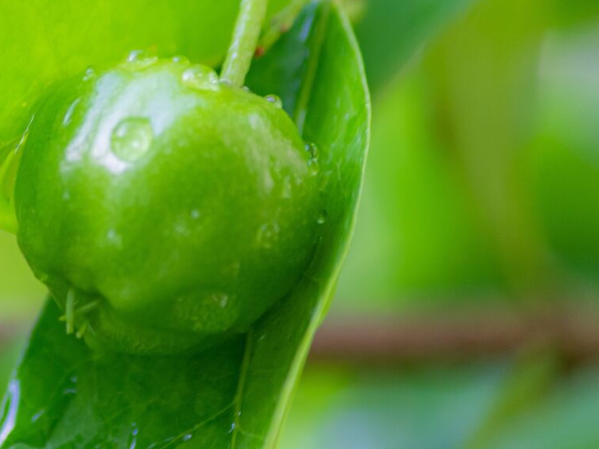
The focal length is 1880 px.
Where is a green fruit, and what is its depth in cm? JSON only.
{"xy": [164, 204], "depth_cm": 10.3}
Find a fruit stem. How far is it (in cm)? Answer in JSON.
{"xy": [252, 12], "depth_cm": 11.3}
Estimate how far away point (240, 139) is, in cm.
10.4
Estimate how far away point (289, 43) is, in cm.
12.1
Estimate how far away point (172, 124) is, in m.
0.10
